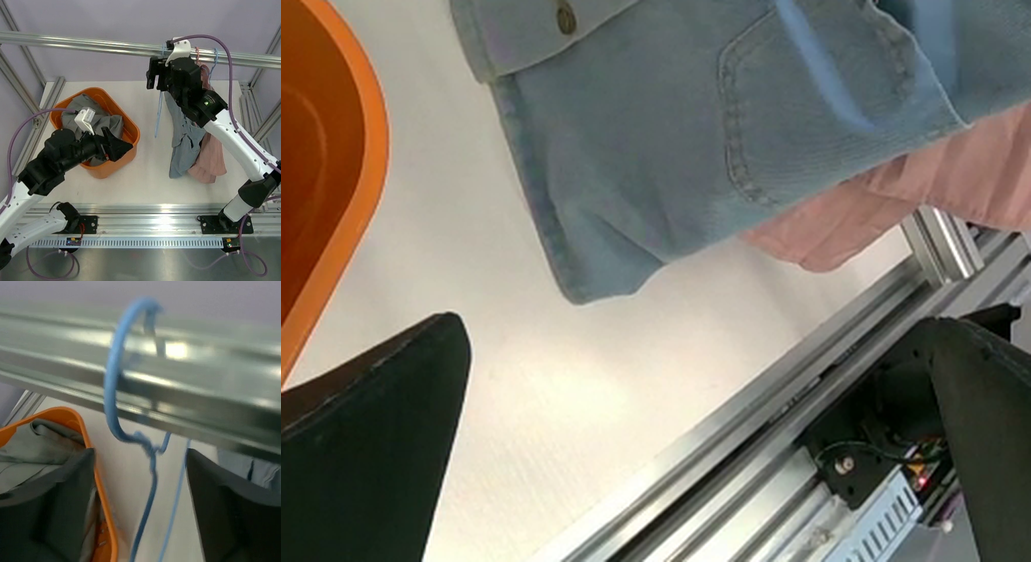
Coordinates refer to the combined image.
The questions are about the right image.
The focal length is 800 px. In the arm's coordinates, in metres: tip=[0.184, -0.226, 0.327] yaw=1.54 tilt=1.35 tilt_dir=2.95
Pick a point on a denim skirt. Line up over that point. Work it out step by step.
Denim skirt: at (611, 131)
Spot straight below the gripper: (311, 492)
Gap right in the image ≈ 0.106 m
Gap up in the image ≈ 0.206 m
Image right, in the arm's axes = (cos(yaw), sin(yaw)) = (cos(1.54), sin(1.54)) = (0.031, 1.000)
Image up, in the arm's axes = (-sin(yaw), cos(yaw)) = (-1.000, 0.031)
Move = gap right × image right + gap up × image up = 0.106 × (0.031, 1.000) + 0.206 × (-1.000, 0.031) = (-0.203, 0.112) m
Target = tip + move = (0.184, -0.226) + (-0.203, 0.112) = (-0.019, -0.114) m
Distance to move = √((-0.203)² + 0.112²) = 0.232 m
Lined up already (within 0.02 m)? 0.232 ≥ 0.02, so no
